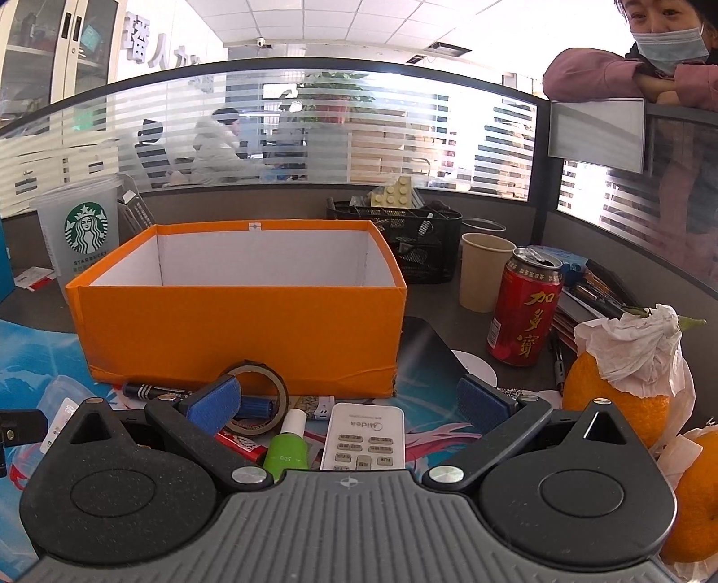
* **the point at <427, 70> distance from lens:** 466 millimeters
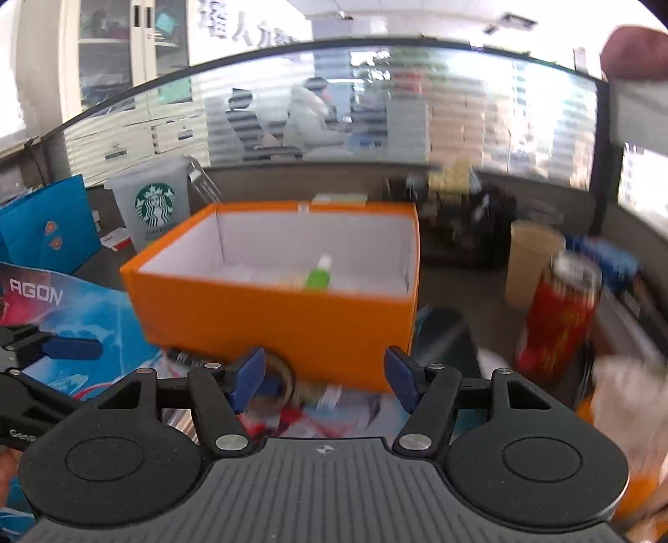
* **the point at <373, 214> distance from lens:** 379 millimeters
